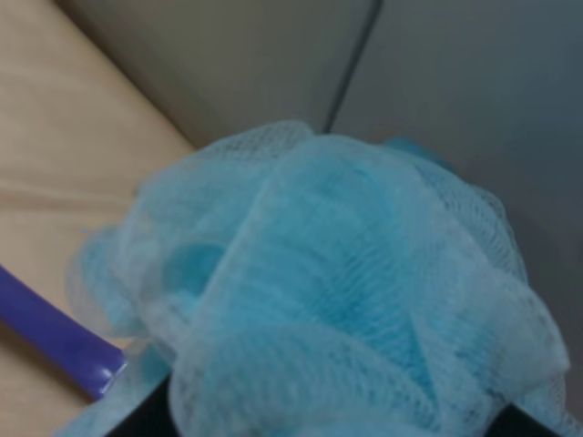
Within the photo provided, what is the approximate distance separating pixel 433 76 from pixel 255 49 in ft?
0.38

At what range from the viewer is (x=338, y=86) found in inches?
11.13

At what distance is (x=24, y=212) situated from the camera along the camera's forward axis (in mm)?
297

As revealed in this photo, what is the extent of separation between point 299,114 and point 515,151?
4.88 inches

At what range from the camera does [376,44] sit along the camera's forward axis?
255 millimetres

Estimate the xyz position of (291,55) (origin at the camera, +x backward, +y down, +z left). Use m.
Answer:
(-0.297, -0.087, 0.001)

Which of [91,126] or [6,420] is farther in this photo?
[91,126]

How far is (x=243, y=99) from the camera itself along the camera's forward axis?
13.06 inches

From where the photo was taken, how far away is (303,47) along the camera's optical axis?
0.29 m

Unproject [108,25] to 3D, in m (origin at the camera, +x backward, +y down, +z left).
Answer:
(-0.363, -0.126, 0.120)

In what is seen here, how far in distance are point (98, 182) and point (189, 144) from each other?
0.188 feet

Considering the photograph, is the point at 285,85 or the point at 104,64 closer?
the point at 285,85

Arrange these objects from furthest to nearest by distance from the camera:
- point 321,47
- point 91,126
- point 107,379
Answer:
point 91,126 > point 321,47 > point 107,379

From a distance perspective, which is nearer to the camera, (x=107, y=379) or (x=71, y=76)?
(x=107, y=379)

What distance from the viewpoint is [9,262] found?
0.28m

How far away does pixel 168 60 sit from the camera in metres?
0.35

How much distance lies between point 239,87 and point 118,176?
8.7 cm

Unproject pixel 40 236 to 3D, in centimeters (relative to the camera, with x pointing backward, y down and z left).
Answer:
(-29.2, 0.9, 13.2)

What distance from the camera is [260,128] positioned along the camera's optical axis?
328 mm

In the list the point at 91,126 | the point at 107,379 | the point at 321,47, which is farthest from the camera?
the point at 91,126

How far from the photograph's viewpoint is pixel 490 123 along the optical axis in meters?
0.23

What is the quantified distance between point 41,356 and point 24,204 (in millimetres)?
84

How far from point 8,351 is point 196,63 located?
194 millimetres
